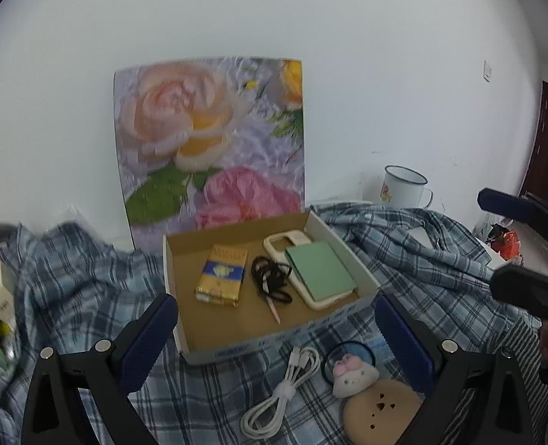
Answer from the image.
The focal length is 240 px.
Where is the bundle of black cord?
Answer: It is inside the open box, next to the gold-and-blue packet.
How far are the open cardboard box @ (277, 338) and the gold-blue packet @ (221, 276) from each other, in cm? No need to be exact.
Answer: 11 cm
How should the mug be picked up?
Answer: Upright, by its handle or sides.
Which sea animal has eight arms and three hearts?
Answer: The octopus has eight arms and three hearts.
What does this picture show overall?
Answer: A robot gripper's view of a checked cloth holding an open box and assorted small items, with a floral panel and a white mug behind.
